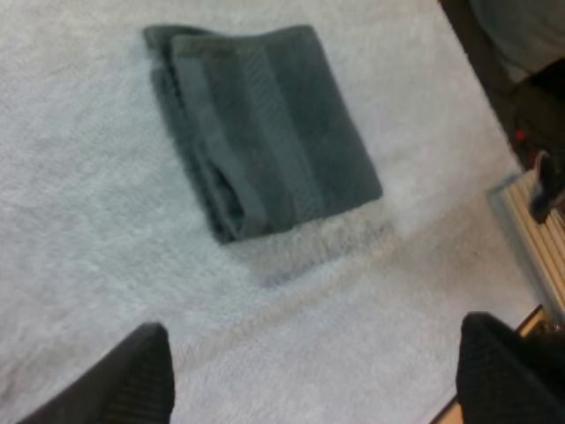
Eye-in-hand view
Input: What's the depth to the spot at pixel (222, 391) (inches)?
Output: Approximately 12.2 inches
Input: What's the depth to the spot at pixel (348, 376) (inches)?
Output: Approximately 14.4 inches
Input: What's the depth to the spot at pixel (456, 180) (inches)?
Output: Approximately 20.4 inches
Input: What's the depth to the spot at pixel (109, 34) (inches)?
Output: Approximately 13.5 inches
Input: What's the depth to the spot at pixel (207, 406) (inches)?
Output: Approximately 11.9 inches
